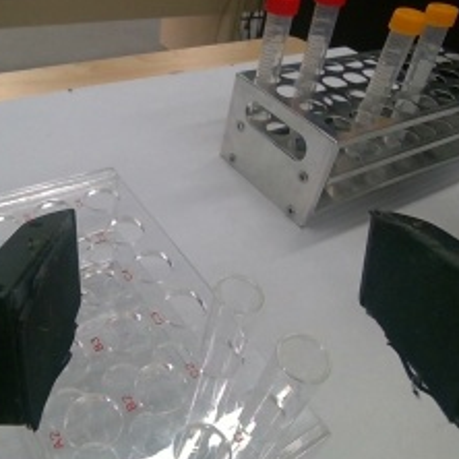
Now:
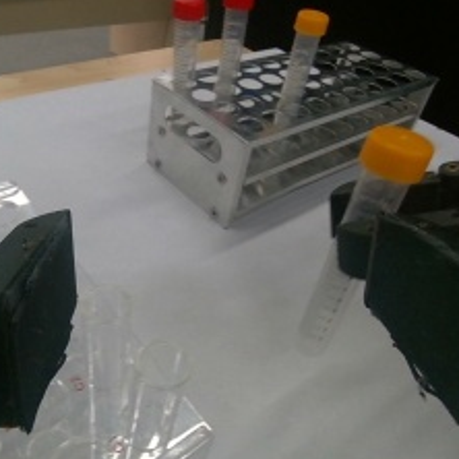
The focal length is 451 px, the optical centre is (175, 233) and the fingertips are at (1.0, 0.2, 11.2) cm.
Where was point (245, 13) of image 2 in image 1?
[335, 9]
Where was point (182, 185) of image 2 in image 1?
[258, 181]
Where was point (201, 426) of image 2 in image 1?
[321, 424]
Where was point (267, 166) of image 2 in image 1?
[349, 167]
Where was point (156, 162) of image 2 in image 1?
[230, 157]
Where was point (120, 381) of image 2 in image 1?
[228, 371]
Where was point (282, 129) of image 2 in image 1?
[369, 129]
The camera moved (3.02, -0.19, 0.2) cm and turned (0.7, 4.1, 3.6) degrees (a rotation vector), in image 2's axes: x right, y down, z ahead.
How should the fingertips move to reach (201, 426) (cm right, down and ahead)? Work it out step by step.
Match in image 1: (321, 424)
Lens distortion: small
Corrected for the turn = (321, 424) rotated by (-0.7, -4.1, -3.6) degrees = (298, 418)
Shift in x = 298 - 201 = 97 px
Pixels from centre = 298 - 175 = 123 px
Depth = (focal length * move right - pixels from centre * move ahead) / shift = (451 * 3.02 - 123 * 0.2) / 97 = (1362.02 - 24.6) / 97 = 1337.42 / 97 = 13.8 cm
Right of the camera = (x - centre x) * depth / focal length = (201 - 175) * 13.8 / 451 = 0.8 cm
Down from the camera = (y - centre y) * depth / focal length = (426 - 233) * 13.8 / 451 = 5.9 cm
Offset = (right, down, depth) - fingertips = (0.8, 5.9, 13.8) - (1.0, 0.2, 11.2) = (-0.2, 5.7, 2.6) cm
Would the fingertips close on that exact spot? no
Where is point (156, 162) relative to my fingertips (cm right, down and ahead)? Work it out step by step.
Match in image 1: (230, 157)
Lens distortion: small
Corrected for the turn = (230, 157) rotated by (-0.7, -4.1, -3.6) degrees = (193, 161)
Shift in x = 193 - 156 = 37 px
Pixels from centre = 193 - 175 = 18 px
Depth = (focal length * move right - pixels from centre * move ahead) / shift = (451 * 3.02 - 18 * 0.2) / 37 = (1362.02 - 3.6) / 37 = 1358.42 / 37 = 36.7 cm
Right of the camera = (x - centre x) * depth / focal length = (156 - 175) * 36.7 / 451 = -1.5 cm
Down from the camera = (y - centre y) * depth / focal length = (162 - 233) * 36.7 / 451 = -5.8 cm
Offset = (right, down, depth) - fingertips = (-1.5, -5.8, 36.7) - (1.0, 0.2, 11.2) = (-2.5, -6.0, 25.5) cm
Would the fingertips close on that exact spot? no
